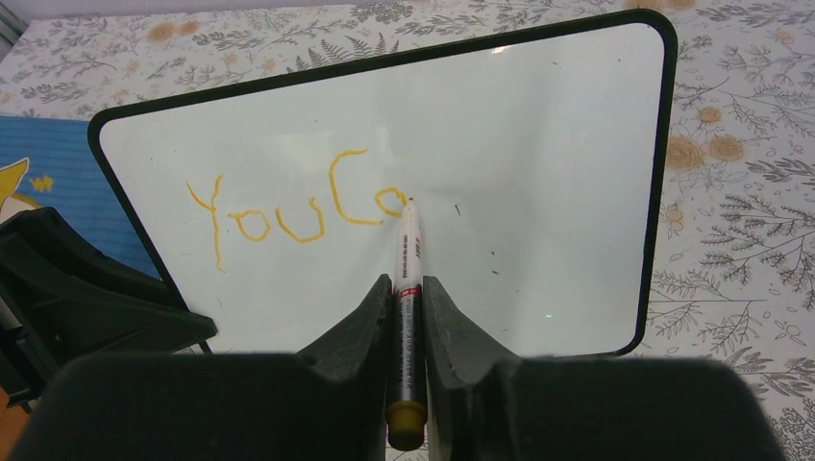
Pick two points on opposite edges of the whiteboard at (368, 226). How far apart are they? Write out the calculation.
Real size ≈ 29.7 cm
Edge pixels: (160, 263), (660, 175)
Size in pixels = √((660 − 160)² + (263 − 175)²) = 508 px
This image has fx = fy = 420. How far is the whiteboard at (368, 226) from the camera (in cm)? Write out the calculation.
Distance = focal length × real size / size in pixels = 420 × 29.7 / 508 = 24.6 cm
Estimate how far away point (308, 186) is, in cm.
23.3
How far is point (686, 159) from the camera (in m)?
0.369
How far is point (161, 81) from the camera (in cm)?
51.9
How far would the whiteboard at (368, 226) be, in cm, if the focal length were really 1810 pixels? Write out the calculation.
Distance = focal length × real size / size in pixels = 1810 × 29.7 / 508 = 105.8 cm
